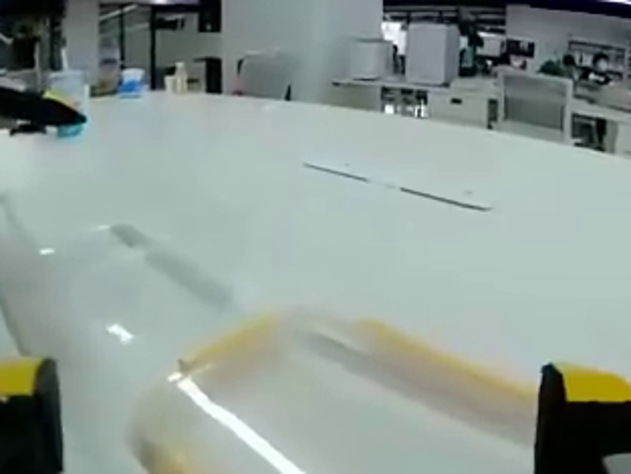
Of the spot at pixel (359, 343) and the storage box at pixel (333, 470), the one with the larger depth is the spot at pixel (359, 343).
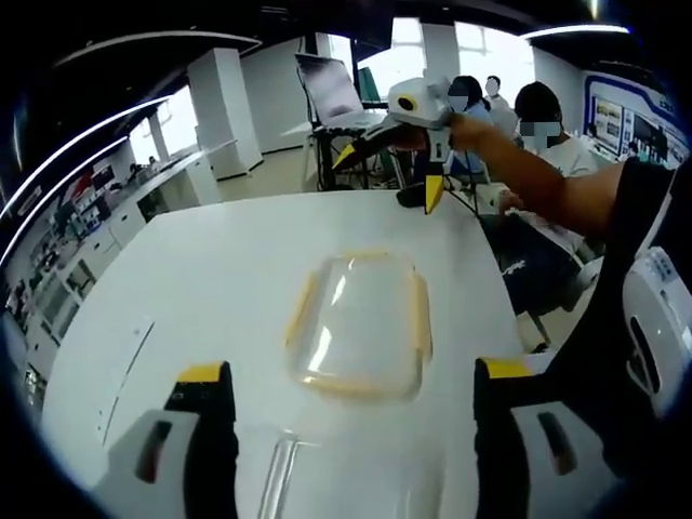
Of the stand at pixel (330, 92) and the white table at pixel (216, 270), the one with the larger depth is the stand.
